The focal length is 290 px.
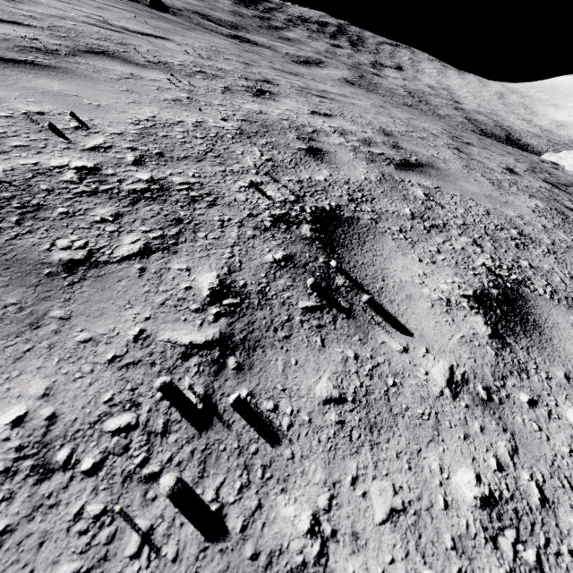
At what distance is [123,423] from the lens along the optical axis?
708mm

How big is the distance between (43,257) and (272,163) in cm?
165

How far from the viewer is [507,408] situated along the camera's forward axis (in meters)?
1.04

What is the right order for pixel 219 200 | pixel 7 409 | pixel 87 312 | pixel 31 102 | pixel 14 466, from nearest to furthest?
pixel 14 466 < pixel 7 409 < pixel 87 312 < pixel 219 200 < pixel 31 102

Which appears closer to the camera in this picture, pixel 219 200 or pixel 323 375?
pixel 323 375

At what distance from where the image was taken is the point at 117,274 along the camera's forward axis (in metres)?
1.04

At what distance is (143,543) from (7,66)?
336 centimetres

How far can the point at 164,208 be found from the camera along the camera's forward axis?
4.62 feet

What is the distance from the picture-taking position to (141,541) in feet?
1.87

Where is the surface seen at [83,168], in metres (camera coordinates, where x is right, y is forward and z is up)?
(-1.04, 1.47, 0.60)

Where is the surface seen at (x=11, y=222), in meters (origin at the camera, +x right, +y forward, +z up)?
(-1.04, 1.08, 0.24)

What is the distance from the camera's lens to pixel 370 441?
83cm

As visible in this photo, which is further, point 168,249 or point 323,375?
point 168,249

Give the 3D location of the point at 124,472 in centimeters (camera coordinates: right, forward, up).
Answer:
(-36, 64, -42)

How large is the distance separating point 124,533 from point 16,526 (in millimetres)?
194

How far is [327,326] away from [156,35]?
8.64 m

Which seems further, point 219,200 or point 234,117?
point 234,117

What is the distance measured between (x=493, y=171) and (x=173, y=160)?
17.9 feet

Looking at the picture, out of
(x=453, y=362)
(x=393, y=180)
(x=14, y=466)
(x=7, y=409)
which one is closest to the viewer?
(x=14, y=466)

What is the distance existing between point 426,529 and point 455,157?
18.7ft

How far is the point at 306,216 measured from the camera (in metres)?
1.74

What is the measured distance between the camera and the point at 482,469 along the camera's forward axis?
0.85 metres

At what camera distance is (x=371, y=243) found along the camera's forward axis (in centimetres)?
171
